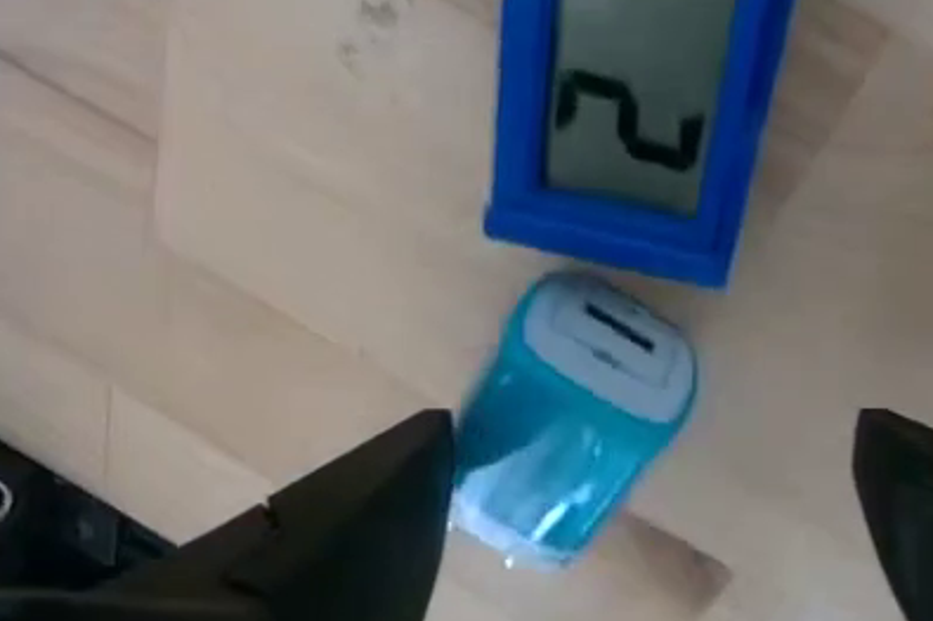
Horizontally, does moving the gripper right lead toward the teal plug block at pixel x=575, y=421?
=> no
Which way in the image, up or down, should the robot move the blue-framed little display to put it at the teal plug block at pixel x=575, y=421?
=> down
Please say which way the blue-framed little display must be moved horizontally for it to be centred in this photo.
=> left
